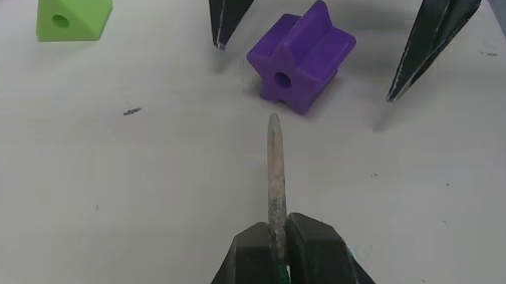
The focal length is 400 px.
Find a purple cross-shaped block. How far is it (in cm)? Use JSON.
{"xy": [300, 52], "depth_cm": 14.3}
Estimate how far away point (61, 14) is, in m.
0.182
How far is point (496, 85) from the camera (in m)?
0.164
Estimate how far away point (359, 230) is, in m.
0.133
